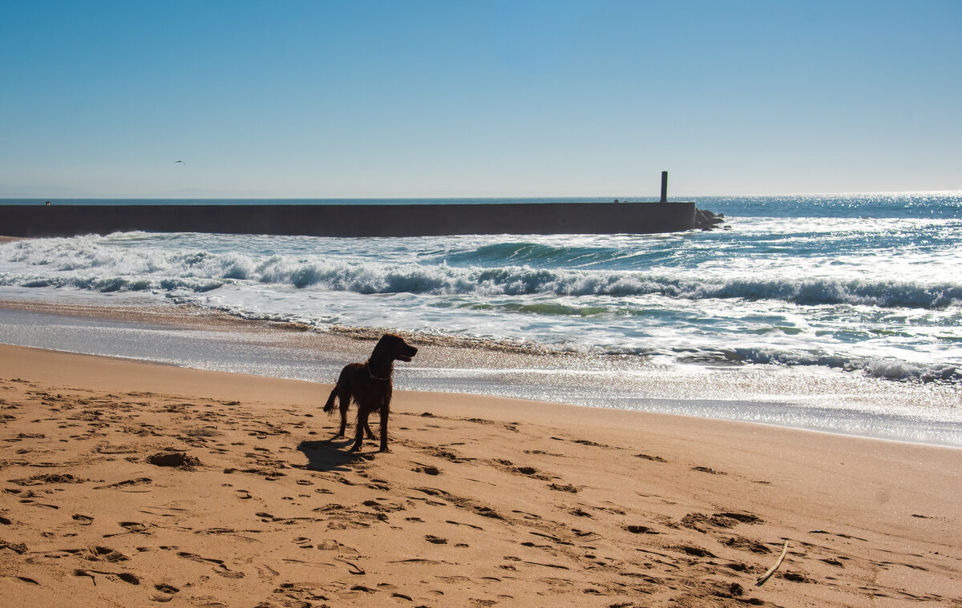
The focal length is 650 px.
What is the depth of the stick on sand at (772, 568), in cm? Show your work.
Edge pixels: (788, 543), (756, 585)
Physical size ≈ 21.8 cm
Size in the image = √((788 − 756)² + (585 − 543)²) = 53 px
Depth = focal length × physical size / size in the image = 650 × 21.8 / 53 = 267.4 cm
